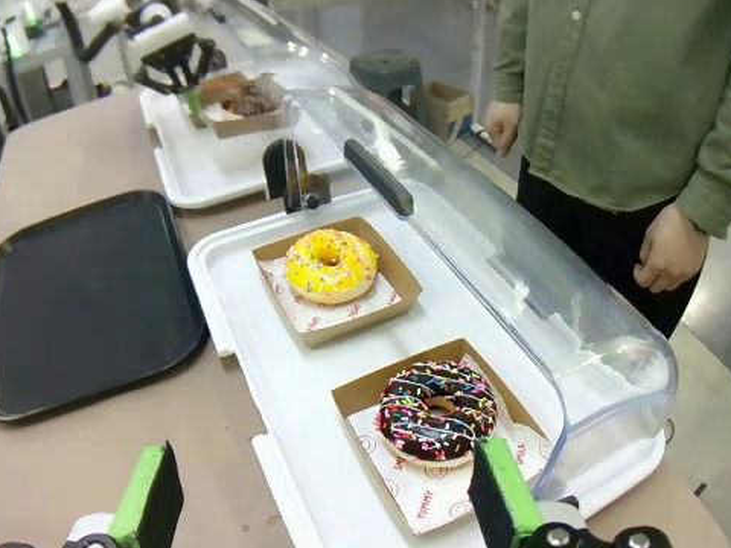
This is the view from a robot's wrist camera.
Moving sideways, through which edge could the black tray located at (93, 312) leave the frame after the shorter trip: right or left? Answer: left
Cropping in from just one edge, from which edge, bottom or top, would the chocolate donut located at (439, 408) survive longer than the yellow donut located at (331, 264)? Answer: top
